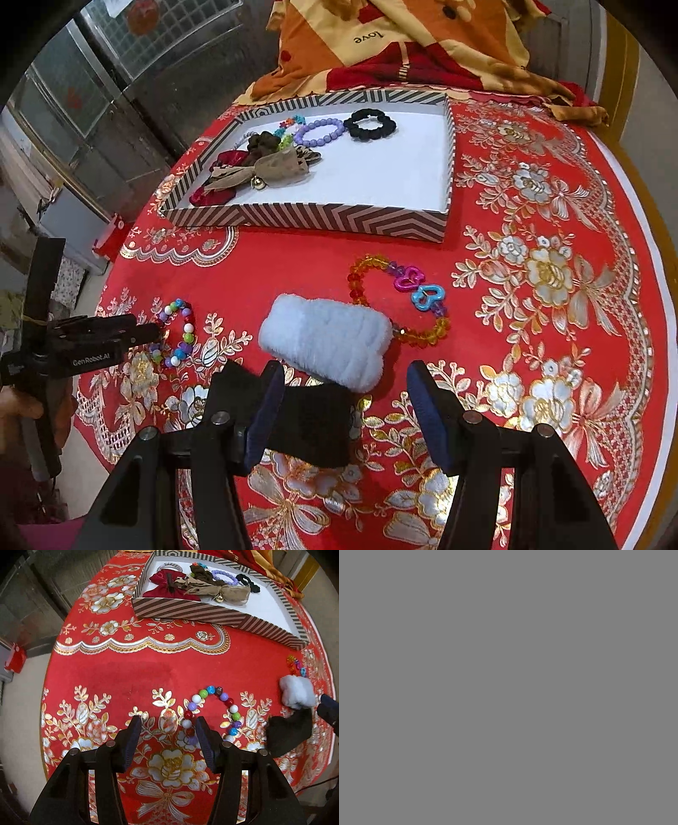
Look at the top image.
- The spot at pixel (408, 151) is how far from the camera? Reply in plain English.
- Estimated at 24.5 cm.
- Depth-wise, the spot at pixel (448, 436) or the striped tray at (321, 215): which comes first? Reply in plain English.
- The spot at pixel (448, 436) is in front.
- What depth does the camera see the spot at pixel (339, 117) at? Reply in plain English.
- It's roughly 30.6 cm from the lens.
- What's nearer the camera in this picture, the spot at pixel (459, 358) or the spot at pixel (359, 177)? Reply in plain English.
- Going with the spot at pixel (459, 358).
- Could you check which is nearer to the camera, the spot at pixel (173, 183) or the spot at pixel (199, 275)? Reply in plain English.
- The spot at pixel (199, 275) sits closer.
